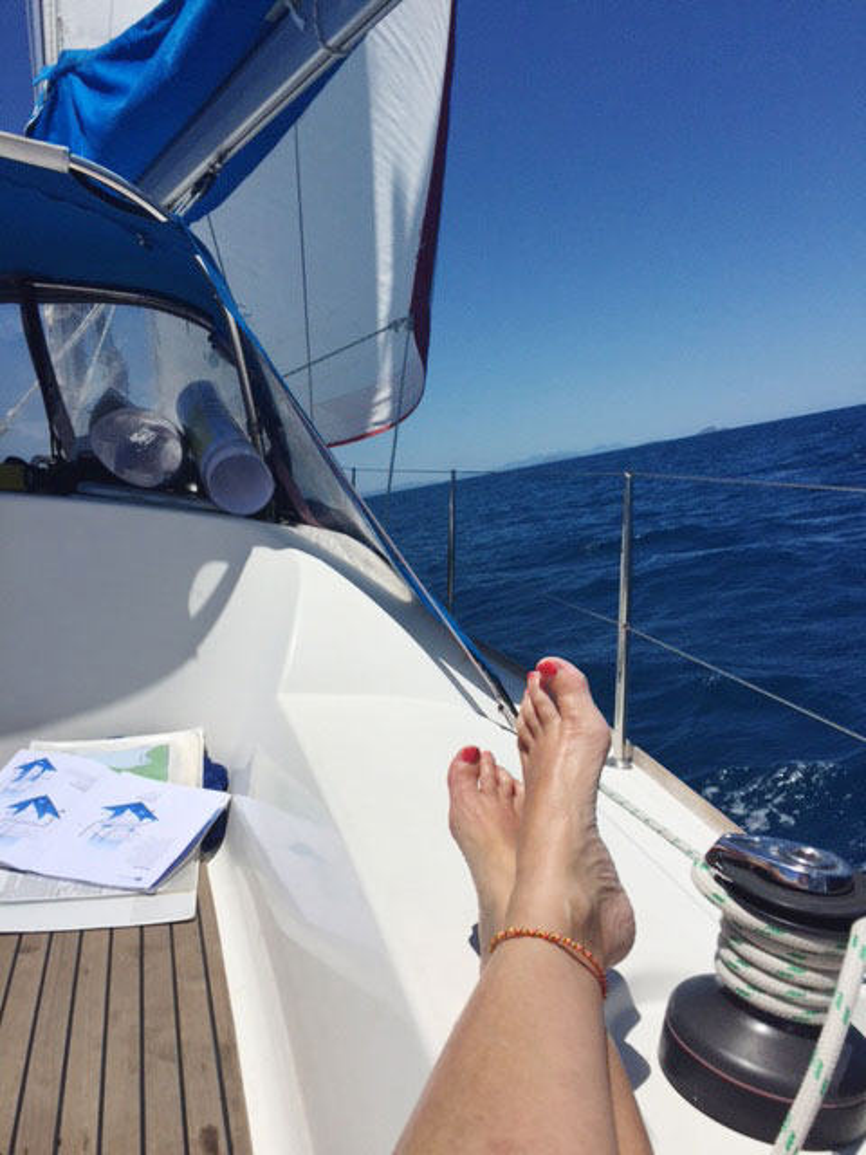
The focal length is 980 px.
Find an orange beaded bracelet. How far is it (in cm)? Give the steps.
Position in the image: (561, 944)
Edges: (504, 930), (607, 977)
Apparent size = √((607 − 504)² + (977 − 930)²) = 113 px
Real size ≈ 8.0 cm
Distance = focal length × real size / apparent size = 980 × 8.0 / 113 = 69.4 cm
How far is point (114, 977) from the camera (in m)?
1.042
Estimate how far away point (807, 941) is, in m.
0.624
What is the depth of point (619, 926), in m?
0.758
